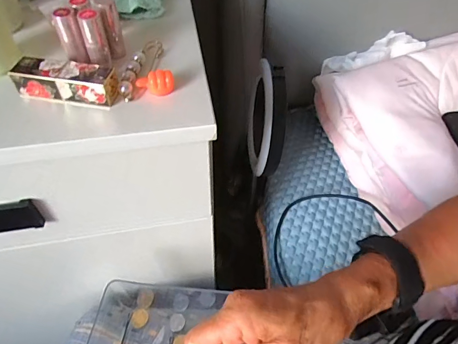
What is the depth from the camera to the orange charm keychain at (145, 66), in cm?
31.0
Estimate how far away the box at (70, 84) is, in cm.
28.6
